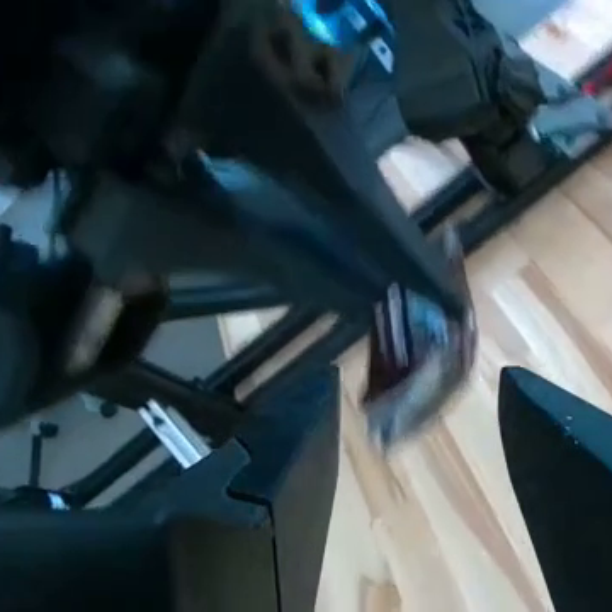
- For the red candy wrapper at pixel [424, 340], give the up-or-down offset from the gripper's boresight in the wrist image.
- 8 mm up
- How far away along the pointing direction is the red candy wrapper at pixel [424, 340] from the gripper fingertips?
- 10 mm
